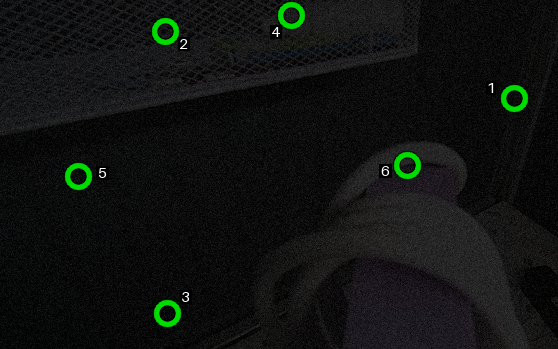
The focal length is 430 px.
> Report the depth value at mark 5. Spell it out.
Forty-six centimetres.
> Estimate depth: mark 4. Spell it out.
Forty centimetres.
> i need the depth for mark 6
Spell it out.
Fifteen centimetres.
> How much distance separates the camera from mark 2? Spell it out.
Thirty-seven centimetres.
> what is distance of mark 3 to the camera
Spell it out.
Fifty-seven centimetres.
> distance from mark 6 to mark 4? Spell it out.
Twenty-seven centimetres.
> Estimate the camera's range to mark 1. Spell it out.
Seventy-two centimetres.
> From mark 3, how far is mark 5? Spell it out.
Nineteen centimetres.
